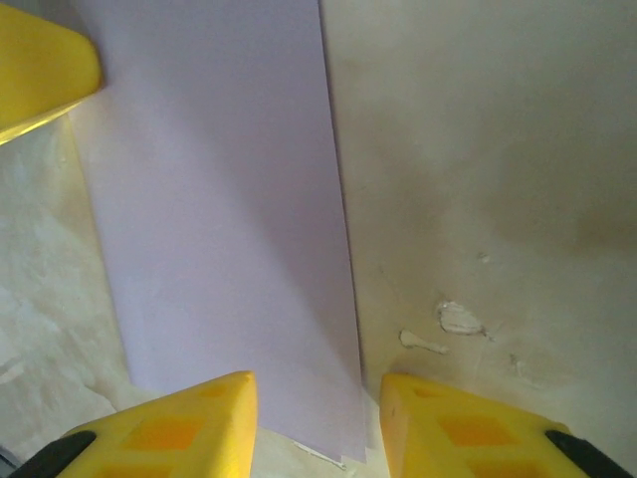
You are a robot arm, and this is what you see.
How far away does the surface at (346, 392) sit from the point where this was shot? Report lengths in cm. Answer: 9.8 centimeters.
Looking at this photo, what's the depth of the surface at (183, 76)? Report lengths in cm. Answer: Around 10.1 centimeters.
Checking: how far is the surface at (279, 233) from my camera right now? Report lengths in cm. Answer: 9.7 centimeters or so.
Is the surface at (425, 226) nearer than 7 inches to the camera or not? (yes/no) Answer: yes
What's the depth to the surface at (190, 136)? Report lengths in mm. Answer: Estimated at 105 millimeters.
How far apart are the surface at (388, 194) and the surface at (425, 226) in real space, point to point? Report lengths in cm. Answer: About 1.0 centimeters apart.
